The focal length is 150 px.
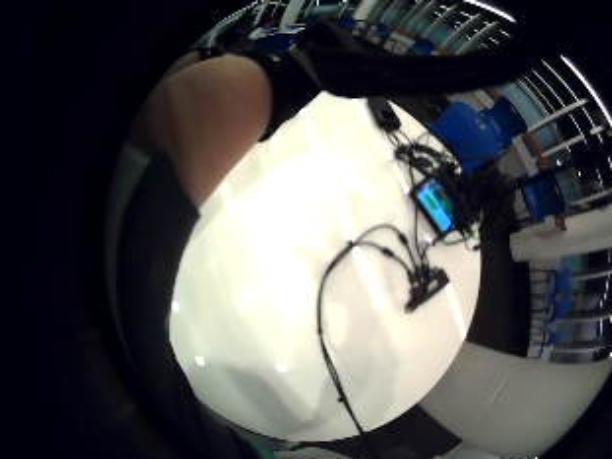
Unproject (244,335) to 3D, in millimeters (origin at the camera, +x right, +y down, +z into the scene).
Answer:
(-127, 196, 238)

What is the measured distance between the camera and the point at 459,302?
202mm

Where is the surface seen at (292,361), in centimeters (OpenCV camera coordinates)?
(-4.1, 24.5, 22.0)

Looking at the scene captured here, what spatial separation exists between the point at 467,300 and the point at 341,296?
33.7cm

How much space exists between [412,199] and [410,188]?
0.031 m

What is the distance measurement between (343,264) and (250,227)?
0.598 feet

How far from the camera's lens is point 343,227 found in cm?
26.7

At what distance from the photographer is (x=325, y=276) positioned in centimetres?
24.2

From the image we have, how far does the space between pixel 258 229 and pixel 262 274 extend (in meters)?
0.081

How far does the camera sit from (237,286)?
25.9 cm

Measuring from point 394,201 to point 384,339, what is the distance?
284mm

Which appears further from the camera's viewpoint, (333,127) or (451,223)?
(333,127)

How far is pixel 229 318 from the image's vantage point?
0.248m

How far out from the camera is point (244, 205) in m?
0.288

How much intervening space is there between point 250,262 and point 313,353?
0.202 m

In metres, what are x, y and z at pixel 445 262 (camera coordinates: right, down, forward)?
(0.304, 0.074, 0.230)

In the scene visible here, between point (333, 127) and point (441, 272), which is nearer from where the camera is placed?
point (441, 272)

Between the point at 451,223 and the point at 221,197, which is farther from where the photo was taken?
the point at 221,197

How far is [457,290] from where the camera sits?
0.210 metres

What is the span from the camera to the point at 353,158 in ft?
0.986

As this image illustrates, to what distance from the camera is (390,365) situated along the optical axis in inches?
7.68
